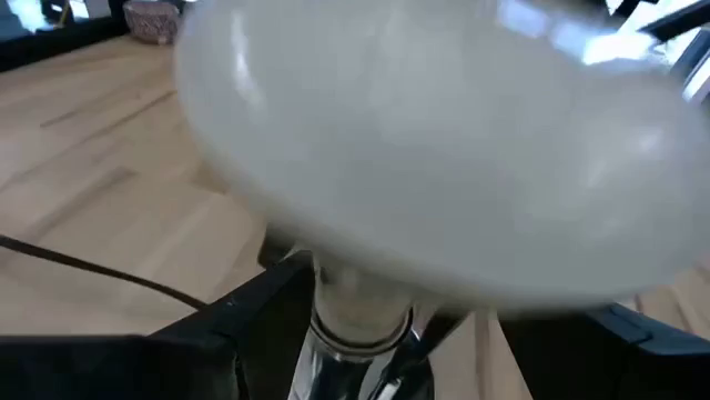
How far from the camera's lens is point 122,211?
9.67 inches

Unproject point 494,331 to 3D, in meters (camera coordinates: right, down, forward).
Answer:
(0.087, 0.081, 0.227)

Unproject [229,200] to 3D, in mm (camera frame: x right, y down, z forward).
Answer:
(-98, -2, 274)

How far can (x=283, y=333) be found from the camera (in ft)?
0.265

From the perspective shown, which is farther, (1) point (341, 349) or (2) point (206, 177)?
(2) point (206, 177)

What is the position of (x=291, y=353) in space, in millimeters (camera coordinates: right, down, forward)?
(-16, 36, 86)

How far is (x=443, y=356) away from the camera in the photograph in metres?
0.208

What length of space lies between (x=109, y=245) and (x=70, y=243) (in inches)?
0.85

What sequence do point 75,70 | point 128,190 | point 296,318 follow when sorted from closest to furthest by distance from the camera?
1. point 296,318
2. point 128,190
3. point 75,70

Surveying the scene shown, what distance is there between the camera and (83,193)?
251 millimetres

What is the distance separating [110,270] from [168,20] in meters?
0.388

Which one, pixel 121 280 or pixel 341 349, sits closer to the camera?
pixel 341 349

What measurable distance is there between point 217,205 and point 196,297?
8.1 cm

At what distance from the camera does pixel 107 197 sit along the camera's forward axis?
25.3 cm

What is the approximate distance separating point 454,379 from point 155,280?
0.592 ft

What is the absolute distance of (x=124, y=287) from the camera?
203 mm

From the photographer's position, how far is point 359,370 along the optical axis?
13.1cm

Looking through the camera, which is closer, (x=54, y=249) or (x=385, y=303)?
(x=385, y=303)

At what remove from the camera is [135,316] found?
191mm

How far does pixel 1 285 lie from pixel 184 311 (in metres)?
0.095

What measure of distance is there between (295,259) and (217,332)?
38mm

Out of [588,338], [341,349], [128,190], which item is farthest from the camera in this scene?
[128,190]

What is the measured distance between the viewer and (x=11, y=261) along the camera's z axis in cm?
20.2
